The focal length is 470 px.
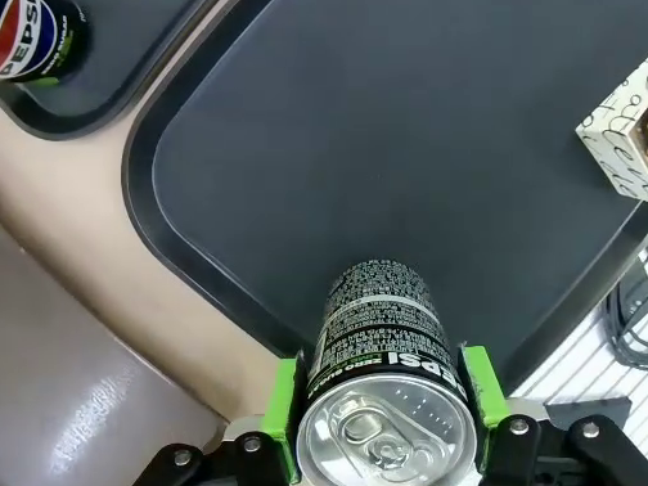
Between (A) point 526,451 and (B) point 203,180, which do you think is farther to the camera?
(B) point 203,180

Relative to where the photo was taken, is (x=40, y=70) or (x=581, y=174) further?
(x=581, y=174)

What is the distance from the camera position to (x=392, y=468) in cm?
11.8

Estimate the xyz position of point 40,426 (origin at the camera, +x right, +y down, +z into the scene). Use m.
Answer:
(-0.218, 0.139, 0.290)

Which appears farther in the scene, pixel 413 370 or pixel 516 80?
pixel 516 80

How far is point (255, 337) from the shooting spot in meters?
0.256

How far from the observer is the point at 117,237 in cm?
25.6

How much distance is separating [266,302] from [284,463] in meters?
0.160

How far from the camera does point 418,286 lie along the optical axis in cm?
17.6

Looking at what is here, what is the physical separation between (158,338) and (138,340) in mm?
15

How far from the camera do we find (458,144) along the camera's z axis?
23.9 cm

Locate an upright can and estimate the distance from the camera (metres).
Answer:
(379,328), 0.136 metres

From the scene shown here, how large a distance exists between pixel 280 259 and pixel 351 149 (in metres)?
0.071

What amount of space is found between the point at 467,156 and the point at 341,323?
0.447ft

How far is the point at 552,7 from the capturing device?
8.58 inches

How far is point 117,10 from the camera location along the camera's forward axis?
0.733ft

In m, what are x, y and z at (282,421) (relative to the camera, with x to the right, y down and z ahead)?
(-0.011, 0.046, 0.114)

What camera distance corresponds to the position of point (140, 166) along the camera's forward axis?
0.243 meters
